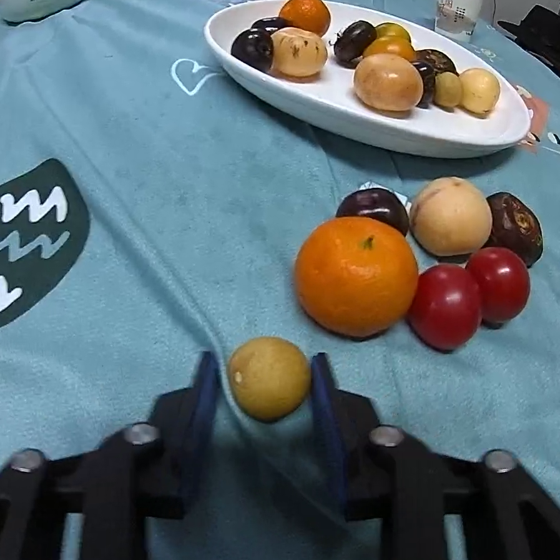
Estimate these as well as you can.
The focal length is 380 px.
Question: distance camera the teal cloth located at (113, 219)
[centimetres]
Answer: Looks like 16.0 cm.

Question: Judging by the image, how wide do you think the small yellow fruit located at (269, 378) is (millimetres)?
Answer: Around 26 mm, I'd say.

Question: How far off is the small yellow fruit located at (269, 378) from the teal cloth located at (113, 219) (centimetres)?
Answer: Around 10.0 cm, point to point.

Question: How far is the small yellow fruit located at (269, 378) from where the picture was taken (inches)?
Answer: The small yellow fruit located at (269, 378) sits about 4.3 in away.

